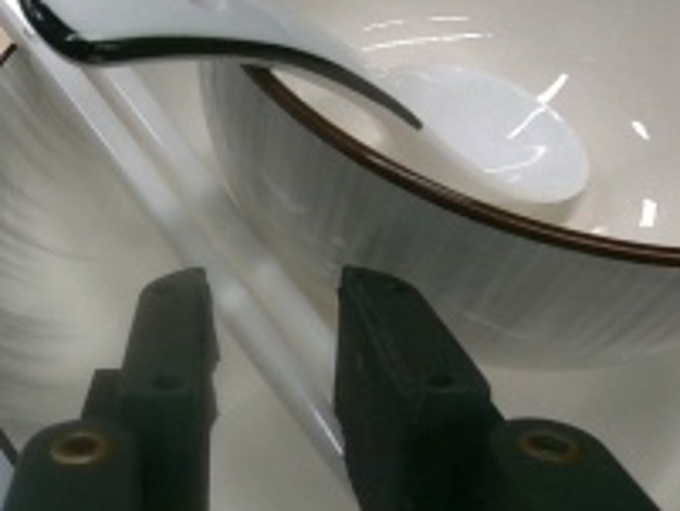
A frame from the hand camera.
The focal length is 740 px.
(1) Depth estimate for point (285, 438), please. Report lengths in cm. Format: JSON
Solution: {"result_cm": 13.8}
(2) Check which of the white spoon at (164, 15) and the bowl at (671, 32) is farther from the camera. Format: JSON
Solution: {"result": "bowl"}
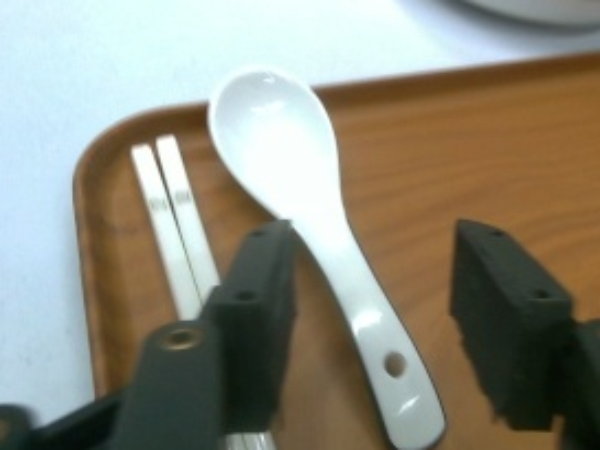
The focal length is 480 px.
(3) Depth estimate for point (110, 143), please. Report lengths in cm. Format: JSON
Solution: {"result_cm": 16.6}
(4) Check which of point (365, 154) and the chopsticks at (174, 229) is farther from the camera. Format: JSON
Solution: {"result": "point (365, 154)"}
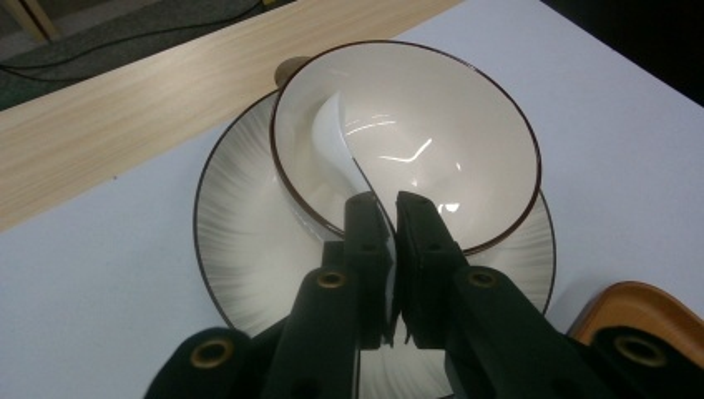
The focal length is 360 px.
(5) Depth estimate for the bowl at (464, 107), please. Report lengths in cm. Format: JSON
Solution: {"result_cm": 18.4}
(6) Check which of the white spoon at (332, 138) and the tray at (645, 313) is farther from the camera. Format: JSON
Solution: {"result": "tray"}
